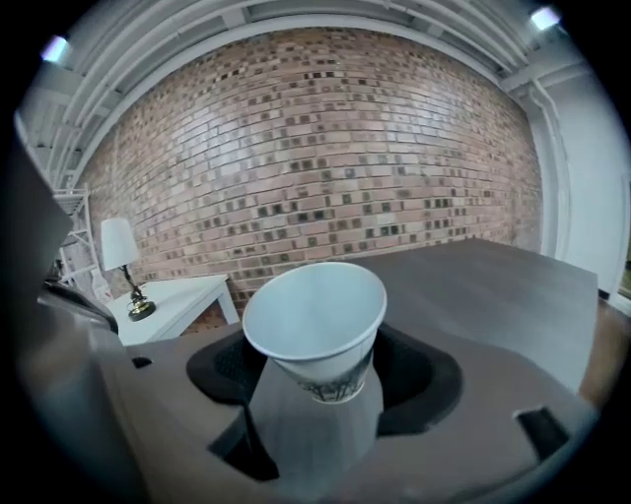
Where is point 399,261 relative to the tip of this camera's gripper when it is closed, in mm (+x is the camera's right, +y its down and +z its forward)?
(367, -2, 493)

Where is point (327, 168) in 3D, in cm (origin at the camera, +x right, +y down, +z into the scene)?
(4.8, -38.0, 64.3)

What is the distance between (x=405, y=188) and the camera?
66.6 cm

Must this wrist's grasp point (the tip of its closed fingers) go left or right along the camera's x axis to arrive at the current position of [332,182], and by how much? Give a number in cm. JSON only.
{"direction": "right", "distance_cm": 7.8}

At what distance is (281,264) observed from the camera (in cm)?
74.2

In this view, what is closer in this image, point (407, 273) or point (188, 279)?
point (407, 273)

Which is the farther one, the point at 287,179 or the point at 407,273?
the point at 287,179

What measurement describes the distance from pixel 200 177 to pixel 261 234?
0.47 meters

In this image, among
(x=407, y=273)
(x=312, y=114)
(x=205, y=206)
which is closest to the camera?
(x=407, y=273)

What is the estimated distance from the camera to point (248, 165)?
2.058 feet

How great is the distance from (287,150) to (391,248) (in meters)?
0.72

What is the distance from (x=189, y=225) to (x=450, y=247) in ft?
4.75

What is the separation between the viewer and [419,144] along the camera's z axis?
2.004ft

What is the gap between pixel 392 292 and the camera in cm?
38.8

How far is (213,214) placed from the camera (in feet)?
2.21

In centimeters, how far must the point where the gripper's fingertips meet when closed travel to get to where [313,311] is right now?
1.1

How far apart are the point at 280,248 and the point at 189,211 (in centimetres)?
57.1

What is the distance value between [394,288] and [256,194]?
27.46 inches

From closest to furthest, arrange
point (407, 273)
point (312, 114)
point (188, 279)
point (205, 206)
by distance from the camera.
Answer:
1. point (407, 273)
2. point (312, 114)
3. point (205, 206)
4. point (188, 279)

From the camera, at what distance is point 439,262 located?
1.670 feet

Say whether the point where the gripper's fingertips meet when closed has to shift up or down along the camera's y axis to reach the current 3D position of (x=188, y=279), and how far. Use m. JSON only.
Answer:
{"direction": "down", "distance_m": 0.129}

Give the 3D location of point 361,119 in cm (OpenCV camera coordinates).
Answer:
(22.0, -65.4, 58.5)

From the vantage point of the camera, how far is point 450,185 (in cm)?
65.9

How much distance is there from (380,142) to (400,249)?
0.57 metres

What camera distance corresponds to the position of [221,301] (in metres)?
0.70

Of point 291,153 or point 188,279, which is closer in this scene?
point 291,153

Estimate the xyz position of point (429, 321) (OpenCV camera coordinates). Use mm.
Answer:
(237, 152, 252)
